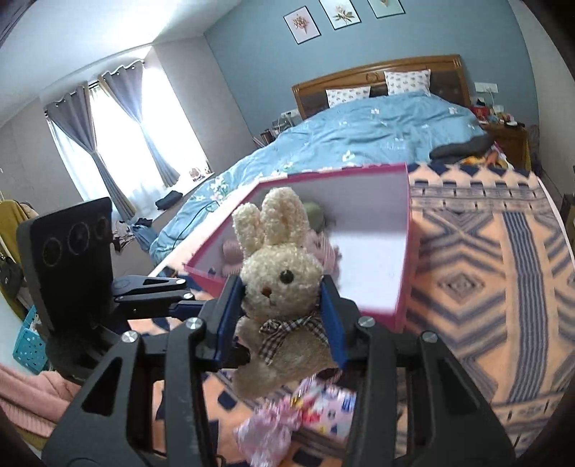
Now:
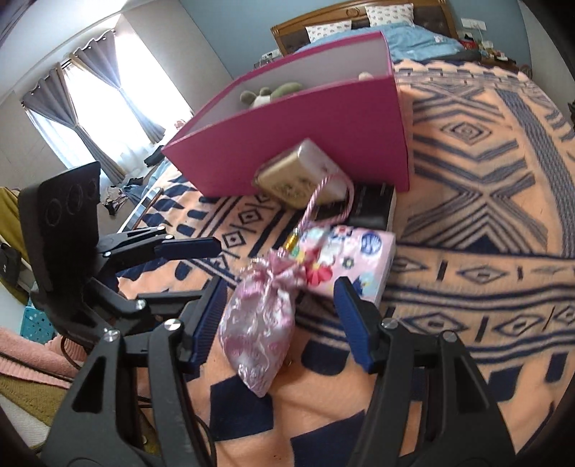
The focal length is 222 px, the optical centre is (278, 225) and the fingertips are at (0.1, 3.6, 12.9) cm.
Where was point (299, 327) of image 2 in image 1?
[294, 441]
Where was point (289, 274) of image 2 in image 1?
[290, 421]
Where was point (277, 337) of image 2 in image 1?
[279, 452]
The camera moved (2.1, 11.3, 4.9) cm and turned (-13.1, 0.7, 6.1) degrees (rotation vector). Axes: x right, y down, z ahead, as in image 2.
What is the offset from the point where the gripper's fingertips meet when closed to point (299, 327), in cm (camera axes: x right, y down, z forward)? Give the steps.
In image 1: (294, 441)
Lens distortion: too large to triangulate
Depth ≈ 14.9 cm
Right of the camera ≈ 1.6 cm
Down from the camera ≈ 7.5 cm
Offset = (right, down, depth) - fingertips = (1.6, 7.5, 14.9) - (0.1, 3.6, 12.9) = (1.5, 3.9, 2.0) cm
Between the fingers? no
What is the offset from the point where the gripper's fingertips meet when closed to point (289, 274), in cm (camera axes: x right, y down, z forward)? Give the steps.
In image 1: (290, 421)
Lens distortion: too large to triangulate
Depth ≈ 13.4 cm
Right of the camera = (x - centre x) * depth / focal length = (289 - 278) * 13.4 / 222 = 0.7 cm
Down from the camera = (y - centre y) * depth / focal length = (274 - 225) * 13.4 / 222 = 3.0 cm
Offset = (right, down, depth) - fingertips = (0.7, 3.0, 13.4) - (0.1, 3.6, 12.9) = (0.6, -0.6, 0.5) cm
Between the fingers? maybe
